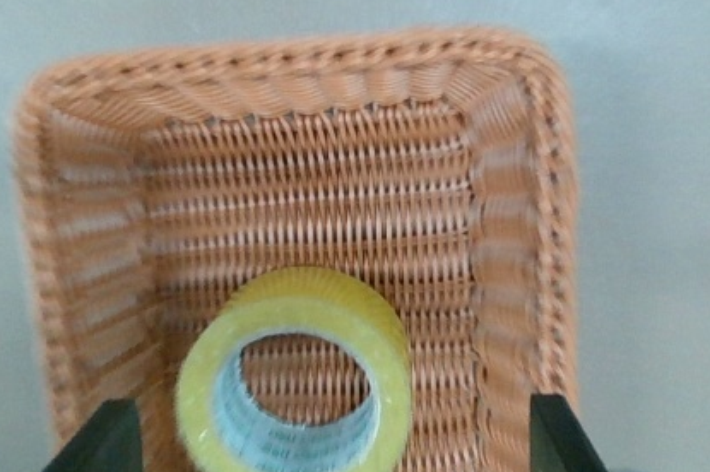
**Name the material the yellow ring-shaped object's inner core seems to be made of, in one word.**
Cardboard

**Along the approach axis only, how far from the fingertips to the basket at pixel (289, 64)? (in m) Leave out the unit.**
0.129

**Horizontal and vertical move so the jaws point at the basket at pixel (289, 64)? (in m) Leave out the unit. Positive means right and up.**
-0.026, 0.089

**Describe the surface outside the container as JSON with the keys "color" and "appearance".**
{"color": "light grey-blue", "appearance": "plain and smooth"}

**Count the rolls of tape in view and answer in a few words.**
Just one roll

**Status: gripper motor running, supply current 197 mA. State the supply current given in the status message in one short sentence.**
The supply current is 197 mA.

